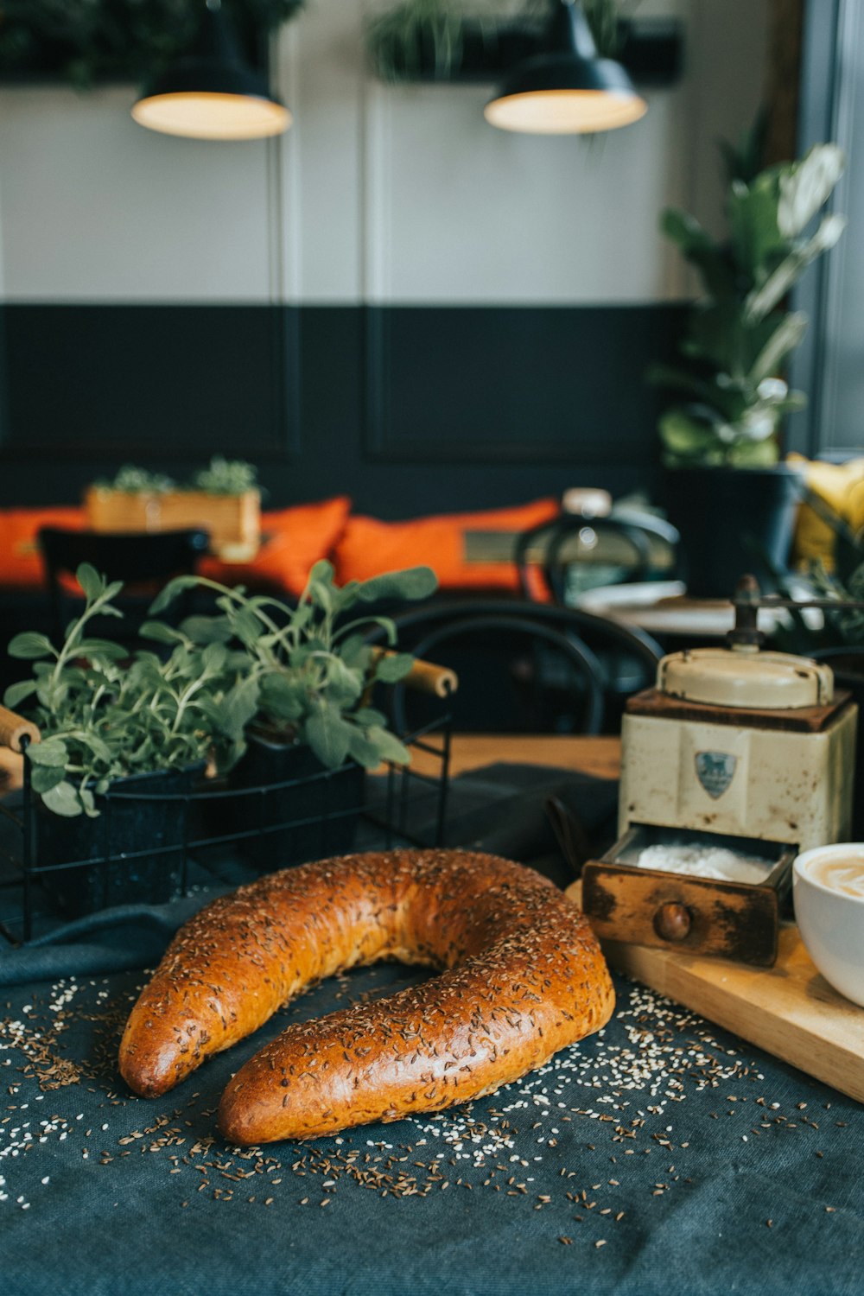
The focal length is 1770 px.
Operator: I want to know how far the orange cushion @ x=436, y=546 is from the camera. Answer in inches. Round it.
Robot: About 127 in from the camera.
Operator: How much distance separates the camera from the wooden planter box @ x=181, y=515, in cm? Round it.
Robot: Depth: 323 cm.
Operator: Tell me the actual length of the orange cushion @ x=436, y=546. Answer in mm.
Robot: About 415 mm, I think.
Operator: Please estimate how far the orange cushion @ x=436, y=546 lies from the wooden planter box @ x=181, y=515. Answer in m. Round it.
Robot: Roughly 0.47 m in a straight line.
